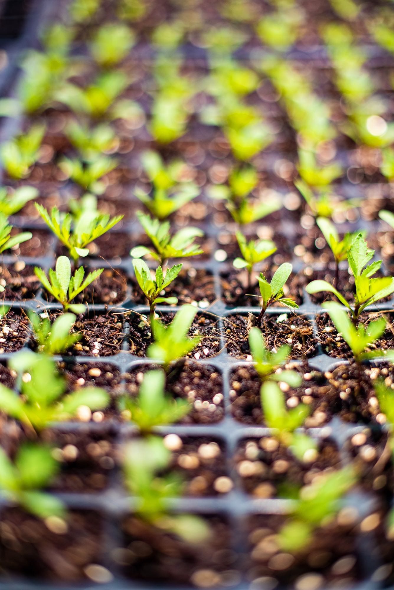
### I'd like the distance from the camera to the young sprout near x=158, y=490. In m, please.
0.217

